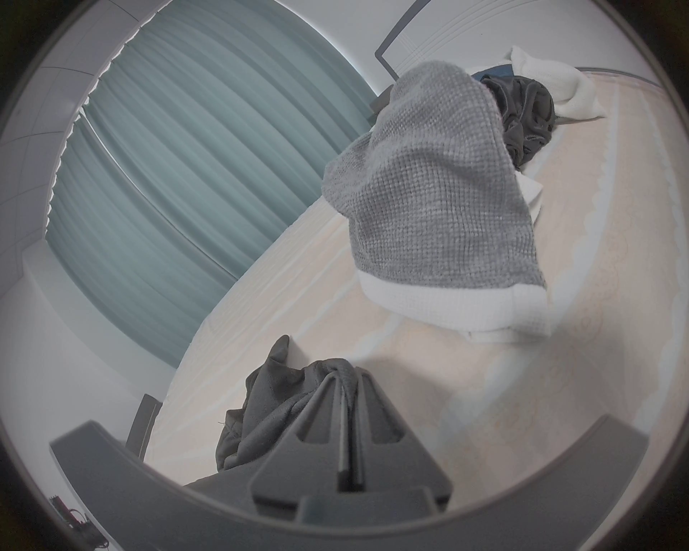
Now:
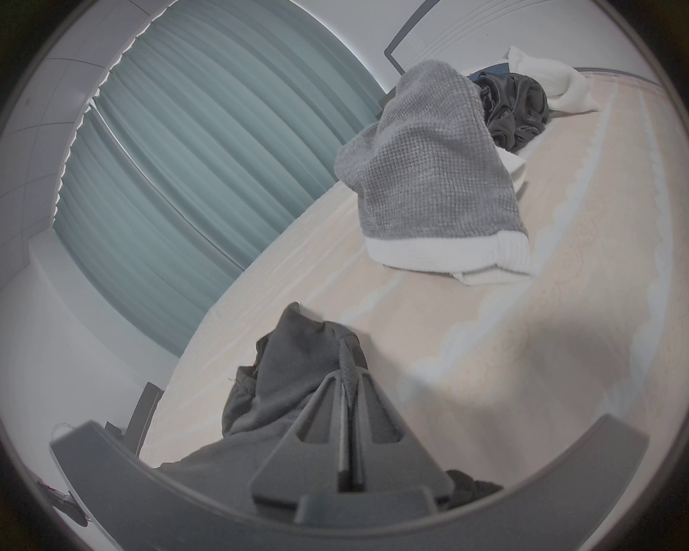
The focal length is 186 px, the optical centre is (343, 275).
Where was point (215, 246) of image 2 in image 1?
[207, 256]
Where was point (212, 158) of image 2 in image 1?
[203, 166]
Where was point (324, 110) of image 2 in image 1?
[315, 115]
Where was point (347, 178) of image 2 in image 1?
[336, 203]
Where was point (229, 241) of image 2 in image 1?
[222, 250]
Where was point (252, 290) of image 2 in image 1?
[244, 306]
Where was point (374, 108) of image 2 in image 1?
[365, 111]
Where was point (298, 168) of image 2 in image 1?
[290, 175]
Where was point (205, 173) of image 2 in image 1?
[195, 182]
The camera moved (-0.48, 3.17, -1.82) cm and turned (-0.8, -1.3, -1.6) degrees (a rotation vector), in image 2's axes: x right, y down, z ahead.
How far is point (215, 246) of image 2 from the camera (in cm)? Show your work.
In image 1: (207, 256)
Lens distortion: too large to triangulate
Depth by eye ≈ 124.9 cm
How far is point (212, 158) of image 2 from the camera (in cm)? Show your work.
In image 1: (203, 166)
Lens distortion: too large to triangulate
Depth by eye ≈ 98.7 cm
